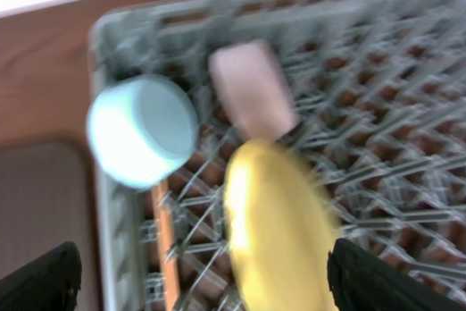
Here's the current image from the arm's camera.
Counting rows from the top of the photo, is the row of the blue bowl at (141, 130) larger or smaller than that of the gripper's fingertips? smaller
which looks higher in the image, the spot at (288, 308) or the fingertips the fingertips
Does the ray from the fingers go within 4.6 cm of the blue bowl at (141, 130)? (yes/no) no
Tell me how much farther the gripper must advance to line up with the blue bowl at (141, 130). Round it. ~18 cm
